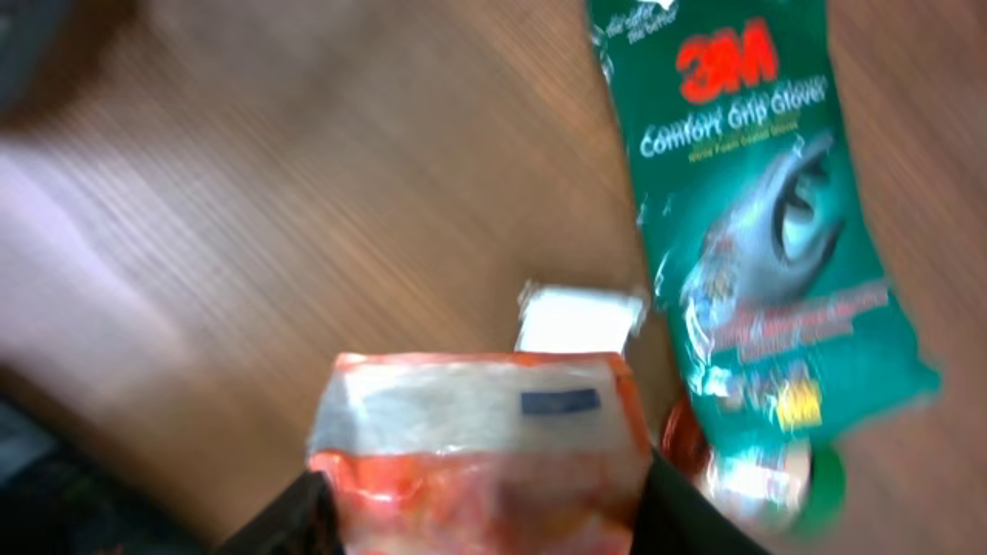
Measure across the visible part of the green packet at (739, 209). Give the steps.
Actual size ≈ 13.1 cm
Edge pixels: (643, 239), (853, 175)
Apparent size = √((853 - 643)² + (239 - 175)²) = 220 px
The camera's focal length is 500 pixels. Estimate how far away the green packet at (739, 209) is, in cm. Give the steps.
Depth = focal length · actual size / apparent size = 500 · 13.1 / 220 = 29.8 cm
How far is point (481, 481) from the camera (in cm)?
6.3
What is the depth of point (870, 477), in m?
0.36
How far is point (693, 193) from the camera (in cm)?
28.3
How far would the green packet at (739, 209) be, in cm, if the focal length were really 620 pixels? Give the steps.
Depth = focal length · actual size / apparent size = 620 · 13.1 / 220 = 36.9 cm
